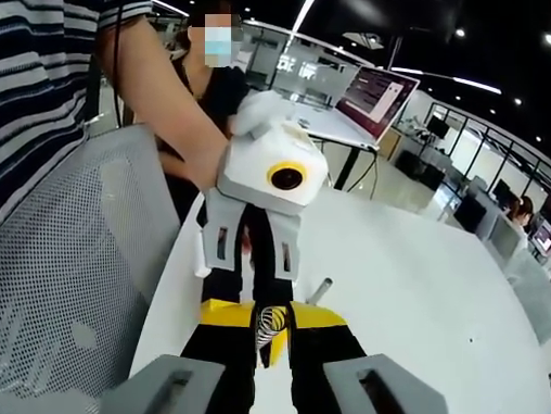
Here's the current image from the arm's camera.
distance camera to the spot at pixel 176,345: 20 cm
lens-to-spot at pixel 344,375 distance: 5 cm
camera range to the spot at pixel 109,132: 19 cm
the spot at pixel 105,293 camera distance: 18 cm
